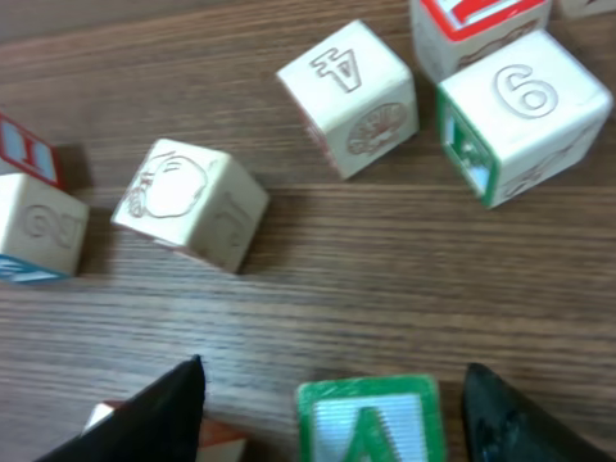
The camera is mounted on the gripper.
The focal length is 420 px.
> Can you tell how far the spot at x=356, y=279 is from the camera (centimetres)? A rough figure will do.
Around 13 cm
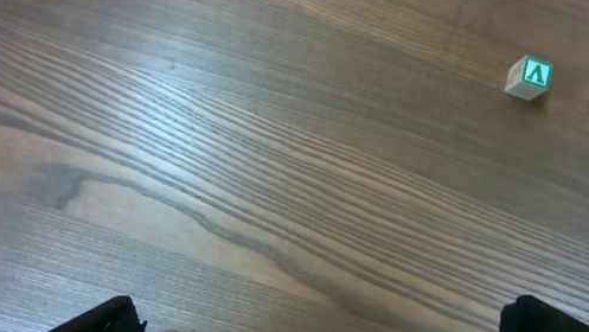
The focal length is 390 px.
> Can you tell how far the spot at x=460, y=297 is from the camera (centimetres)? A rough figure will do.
Around 35 cm
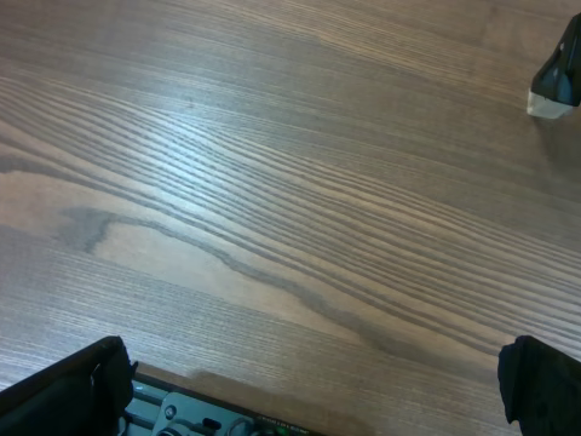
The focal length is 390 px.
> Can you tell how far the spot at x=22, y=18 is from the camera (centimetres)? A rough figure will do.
Around 42 cm
